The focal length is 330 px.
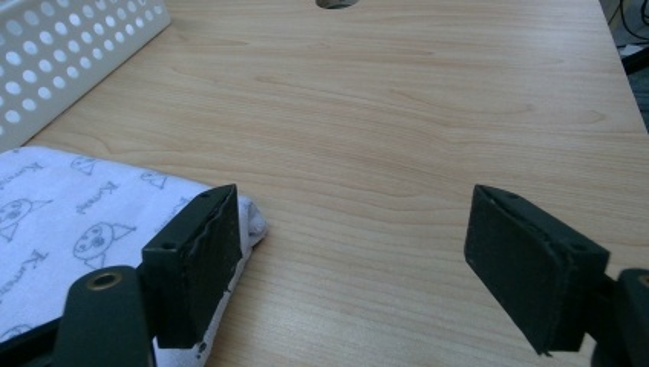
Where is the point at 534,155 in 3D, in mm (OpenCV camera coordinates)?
(128, -17, 201)

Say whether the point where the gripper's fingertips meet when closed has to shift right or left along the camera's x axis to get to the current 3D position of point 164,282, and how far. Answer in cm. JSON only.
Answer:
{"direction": "left", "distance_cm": 4.1}

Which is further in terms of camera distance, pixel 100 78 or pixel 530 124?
pixel 100 78

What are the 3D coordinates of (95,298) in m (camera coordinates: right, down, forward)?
(-0.040, 0.020, 0.058)

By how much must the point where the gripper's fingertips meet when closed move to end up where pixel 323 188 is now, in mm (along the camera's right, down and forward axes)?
(-9, -3, 90)

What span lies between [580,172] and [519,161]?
32 mm

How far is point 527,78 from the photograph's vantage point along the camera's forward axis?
24.6cm

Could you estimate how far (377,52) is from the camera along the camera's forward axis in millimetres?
290

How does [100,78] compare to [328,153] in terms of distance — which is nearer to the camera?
[328,153]

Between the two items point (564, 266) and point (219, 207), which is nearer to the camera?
point (564, 266)

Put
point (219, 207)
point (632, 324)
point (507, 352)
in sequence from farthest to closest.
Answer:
point (507, 352), point (219, 207), point (632, 324)

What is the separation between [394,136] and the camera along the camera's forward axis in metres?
0.223

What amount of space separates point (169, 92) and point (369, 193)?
20.4 cm

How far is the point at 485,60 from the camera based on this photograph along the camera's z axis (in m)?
0.266

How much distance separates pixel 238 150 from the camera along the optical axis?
23.2 cm

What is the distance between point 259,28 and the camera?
13.52 inches

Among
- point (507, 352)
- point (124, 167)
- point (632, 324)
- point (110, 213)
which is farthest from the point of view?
point (124, 167)

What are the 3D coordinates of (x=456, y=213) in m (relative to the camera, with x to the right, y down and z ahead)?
(0.073, 0.017, 0.181)

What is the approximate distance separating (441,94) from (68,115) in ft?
1.014

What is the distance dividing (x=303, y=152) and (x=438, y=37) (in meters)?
0.173

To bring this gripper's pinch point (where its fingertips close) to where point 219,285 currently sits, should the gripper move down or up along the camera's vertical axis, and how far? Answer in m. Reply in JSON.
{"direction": "down", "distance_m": 0.019}

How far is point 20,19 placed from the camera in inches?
9.53

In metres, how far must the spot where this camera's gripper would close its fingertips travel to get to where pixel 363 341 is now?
0.073

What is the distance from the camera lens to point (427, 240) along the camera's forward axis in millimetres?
173

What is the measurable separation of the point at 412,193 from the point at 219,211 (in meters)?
0.132

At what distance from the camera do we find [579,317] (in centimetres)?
6.6

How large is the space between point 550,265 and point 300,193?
0.487ft
